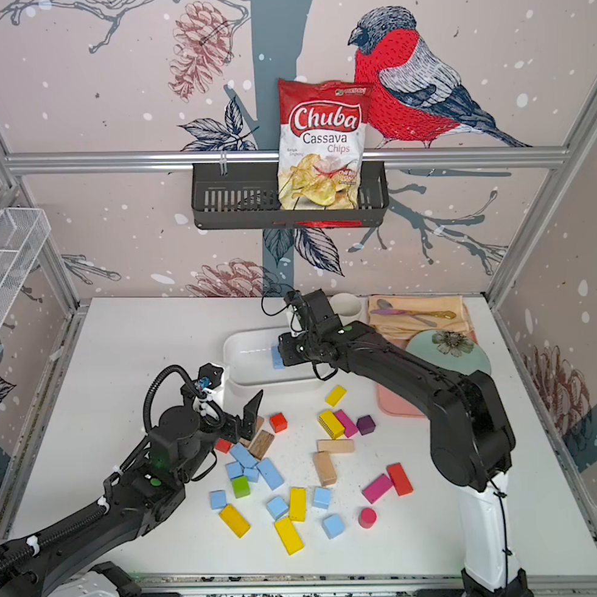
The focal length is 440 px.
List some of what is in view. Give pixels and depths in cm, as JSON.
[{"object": "blue cube", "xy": [276, 506], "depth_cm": 85.5}, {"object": "white wire basket", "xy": [6, 241], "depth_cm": 91.4}, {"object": "blue cube", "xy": [322, 496], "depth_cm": 88.3}, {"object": "Chuba cassava chips bag", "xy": [322, 124], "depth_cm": 83.8}, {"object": "blue cube", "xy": [333, 526], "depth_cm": 83.2}, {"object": "magenta long block", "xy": [375, 488], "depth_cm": 88.7}]
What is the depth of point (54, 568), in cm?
45.6
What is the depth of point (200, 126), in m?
0.919
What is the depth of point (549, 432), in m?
1.020
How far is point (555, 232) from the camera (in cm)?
101.6
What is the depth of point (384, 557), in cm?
81.5
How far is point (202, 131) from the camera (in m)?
0.925
